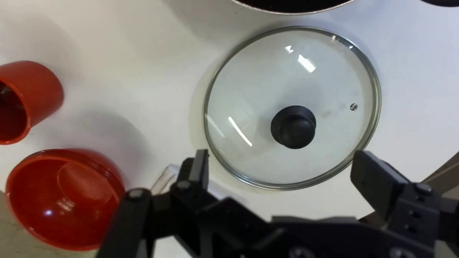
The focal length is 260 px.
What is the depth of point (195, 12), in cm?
32.2
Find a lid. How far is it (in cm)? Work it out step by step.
Pixel: (292, 105)
Opposite edges: (204, 108), (379, 108)
Span in the image = 379 − 204 = 175 px
Actual span ≈ 24.5 cm
Distance from the camera = focal length × actual span ÷ span in the image = 260 × 24.5 ÷ 175 = 36.4 cm
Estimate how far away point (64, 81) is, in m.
0.359
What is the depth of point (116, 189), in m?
0.354
